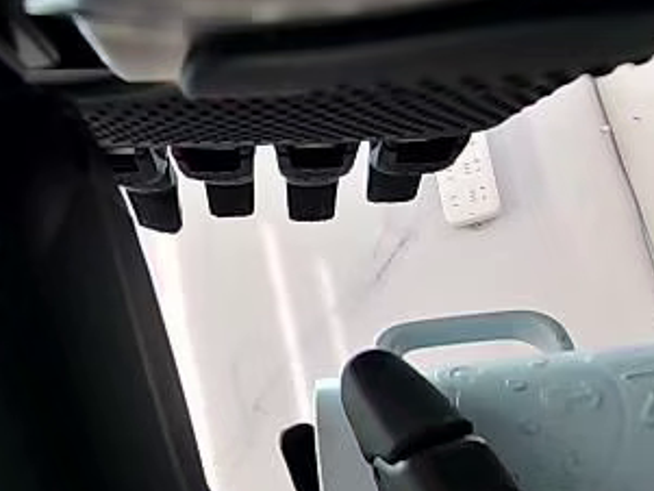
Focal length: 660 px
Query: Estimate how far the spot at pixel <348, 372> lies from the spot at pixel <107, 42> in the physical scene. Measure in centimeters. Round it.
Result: 10 centimeters
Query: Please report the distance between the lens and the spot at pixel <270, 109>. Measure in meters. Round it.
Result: 0.09 meters
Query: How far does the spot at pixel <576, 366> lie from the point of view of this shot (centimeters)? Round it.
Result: 14 centimeters
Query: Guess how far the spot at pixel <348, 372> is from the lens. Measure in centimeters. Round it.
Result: 14 centimeters
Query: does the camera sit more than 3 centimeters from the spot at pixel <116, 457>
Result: yes
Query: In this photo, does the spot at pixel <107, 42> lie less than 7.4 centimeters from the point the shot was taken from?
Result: yes
